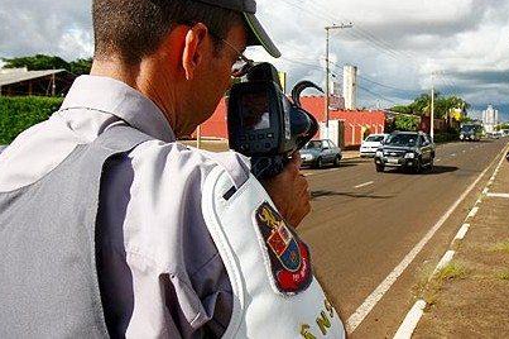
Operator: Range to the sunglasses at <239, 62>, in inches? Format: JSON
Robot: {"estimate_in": 37.5}
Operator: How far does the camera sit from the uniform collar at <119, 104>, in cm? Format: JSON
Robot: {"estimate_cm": 87.4}
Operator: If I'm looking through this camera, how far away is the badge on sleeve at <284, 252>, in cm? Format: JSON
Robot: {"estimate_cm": 83.6}
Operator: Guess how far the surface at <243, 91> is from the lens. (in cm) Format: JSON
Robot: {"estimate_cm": 95.6}
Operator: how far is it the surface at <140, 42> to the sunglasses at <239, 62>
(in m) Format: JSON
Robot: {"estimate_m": 0.118}
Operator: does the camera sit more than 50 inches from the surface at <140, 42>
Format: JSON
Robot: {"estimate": false}
